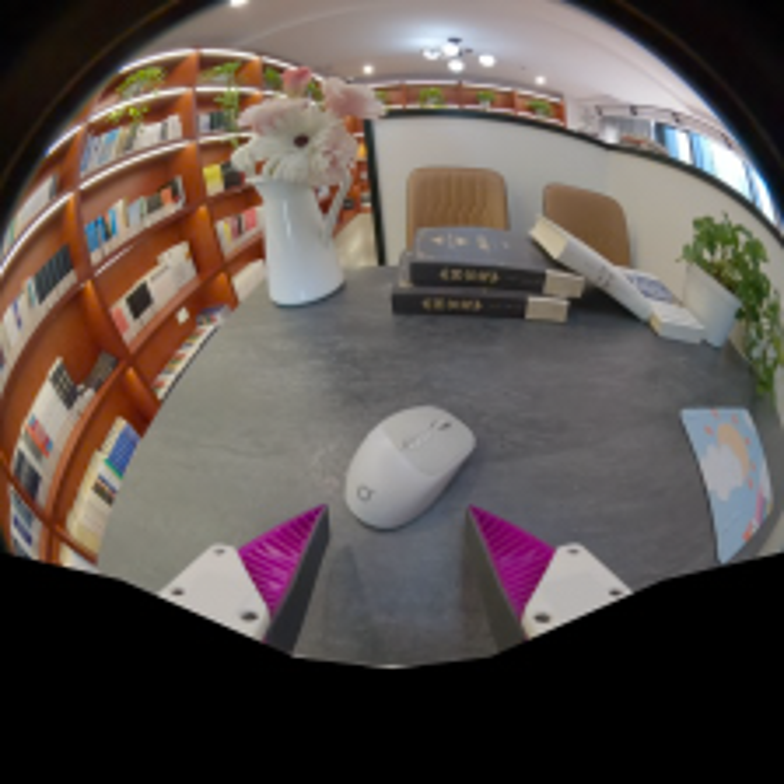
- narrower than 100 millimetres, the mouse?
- Yes
